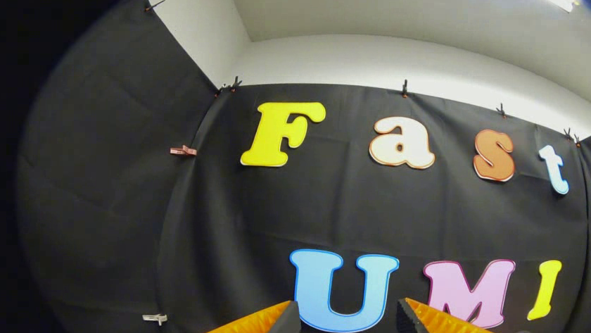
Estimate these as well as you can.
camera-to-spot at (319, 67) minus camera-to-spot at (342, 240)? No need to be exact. The spot at (319, 67) is farther by 449 millimetres.
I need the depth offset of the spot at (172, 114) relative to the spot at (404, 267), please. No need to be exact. Estimated 247 millimetres.
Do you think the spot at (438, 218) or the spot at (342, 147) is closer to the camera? The spot at (438, 218), it seems.
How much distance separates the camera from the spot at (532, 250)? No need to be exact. 412 millimetres.
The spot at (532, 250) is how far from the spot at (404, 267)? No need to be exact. Roughly 541 millimetres in a straight line.
